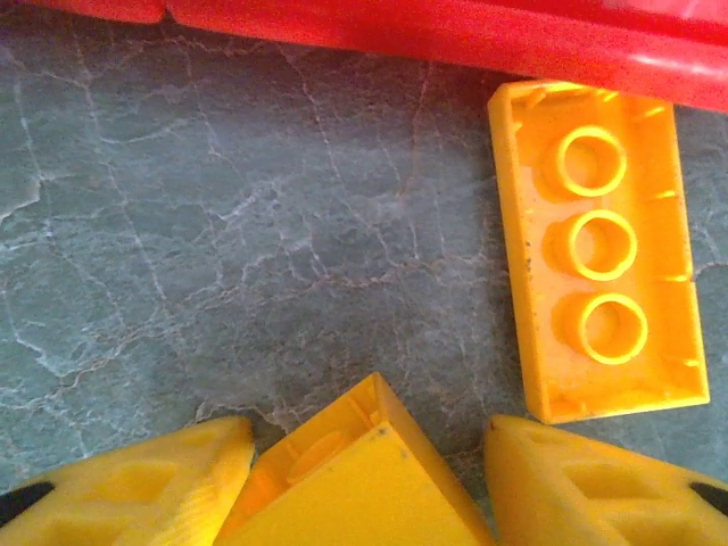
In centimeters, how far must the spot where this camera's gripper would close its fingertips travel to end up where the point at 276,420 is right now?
2.0

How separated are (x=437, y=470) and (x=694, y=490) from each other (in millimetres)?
38

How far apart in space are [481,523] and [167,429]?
0.218 feet

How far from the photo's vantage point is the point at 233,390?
0.307ft

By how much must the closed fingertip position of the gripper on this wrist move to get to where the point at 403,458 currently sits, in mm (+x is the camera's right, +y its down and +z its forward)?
(5, -7, -26)

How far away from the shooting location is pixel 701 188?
0.10 m

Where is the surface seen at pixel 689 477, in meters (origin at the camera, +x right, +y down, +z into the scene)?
(0.048, 0.031, 0.066)

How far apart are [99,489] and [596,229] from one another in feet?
0.31

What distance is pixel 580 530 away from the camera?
5.4 centimetres

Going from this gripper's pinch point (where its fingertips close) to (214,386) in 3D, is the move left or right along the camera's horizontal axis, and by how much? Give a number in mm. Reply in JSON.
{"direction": "left", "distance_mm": 33}

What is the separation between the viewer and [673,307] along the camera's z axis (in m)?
0.08

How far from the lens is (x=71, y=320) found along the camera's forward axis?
9.3 cm

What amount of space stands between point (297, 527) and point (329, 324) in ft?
0.13

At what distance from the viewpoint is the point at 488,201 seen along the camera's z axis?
0.10 meters

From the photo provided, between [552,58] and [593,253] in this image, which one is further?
[593,253]

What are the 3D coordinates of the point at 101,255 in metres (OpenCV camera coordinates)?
(-0.056, -0.003, 0.093)

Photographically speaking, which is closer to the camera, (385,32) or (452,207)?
(385,32)

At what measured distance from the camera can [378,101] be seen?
0.310 feet

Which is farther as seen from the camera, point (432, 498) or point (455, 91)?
point (455, 91)

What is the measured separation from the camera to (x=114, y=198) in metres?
0.09

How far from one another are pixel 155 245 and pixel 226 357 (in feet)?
0.09

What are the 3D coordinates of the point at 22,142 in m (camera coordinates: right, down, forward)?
(-0.073, -0.027, 0.093)

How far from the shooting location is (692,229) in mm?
96

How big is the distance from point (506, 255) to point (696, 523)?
0.165 ft
